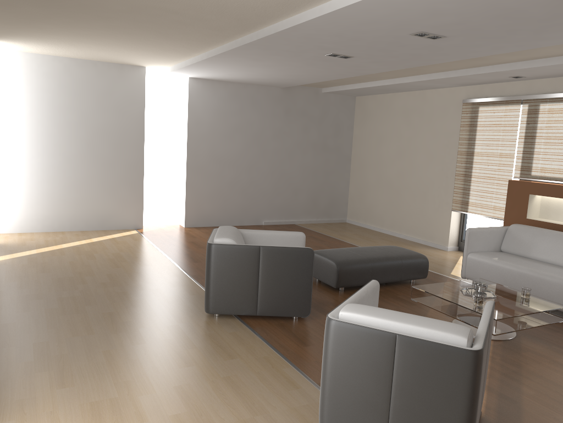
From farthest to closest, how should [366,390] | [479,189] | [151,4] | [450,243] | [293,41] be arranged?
[450,243] → [479,189] → [293,41] → [151,4] → [366,390]

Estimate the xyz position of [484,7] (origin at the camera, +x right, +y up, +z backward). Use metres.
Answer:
(1.39, 1.40, -3.35)

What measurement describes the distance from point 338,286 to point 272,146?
14.4 ft

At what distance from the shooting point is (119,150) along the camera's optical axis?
7.68 meters

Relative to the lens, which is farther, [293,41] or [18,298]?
[293,41]

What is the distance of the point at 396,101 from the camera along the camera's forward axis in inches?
338

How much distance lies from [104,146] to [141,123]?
69 cm

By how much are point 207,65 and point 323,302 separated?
12.2 feet

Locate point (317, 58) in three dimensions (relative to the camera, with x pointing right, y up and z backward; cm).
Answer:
(42, 177, -562)

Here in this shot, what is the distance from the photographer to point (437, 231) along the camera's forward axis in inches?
307

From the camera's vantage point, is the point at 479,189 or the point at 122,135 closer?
the point at 479,189

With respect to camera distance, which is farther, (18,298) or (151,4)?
(18,298)

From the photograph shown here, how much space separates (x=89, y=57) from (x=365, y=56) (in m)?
4.07

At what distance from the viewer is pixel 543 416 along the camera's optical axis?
289 centimetres

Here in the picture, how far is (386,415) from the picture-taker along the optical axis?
7.74ft

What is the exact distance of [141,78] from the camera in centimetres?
768

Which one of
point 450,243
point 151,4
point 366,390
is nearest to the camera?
point 366,390

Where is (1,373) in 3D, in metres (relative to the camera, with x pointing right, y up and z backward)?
(-1.75, -1.01, -3.05)

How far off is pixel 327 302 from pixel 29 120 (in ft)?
16.9

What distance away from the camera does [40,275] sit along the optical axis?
5142 millimetres

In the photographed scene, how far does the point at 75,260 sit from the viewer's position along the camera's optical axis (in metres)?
5.81

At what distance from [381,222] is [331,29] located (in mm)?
5308

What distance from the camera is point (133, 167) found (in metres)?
7.82
